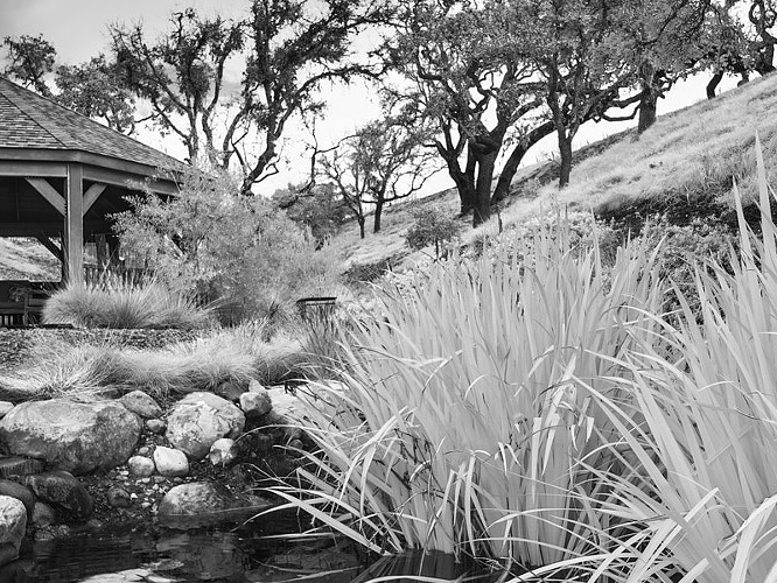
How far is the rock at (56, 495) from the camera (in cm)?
458.6
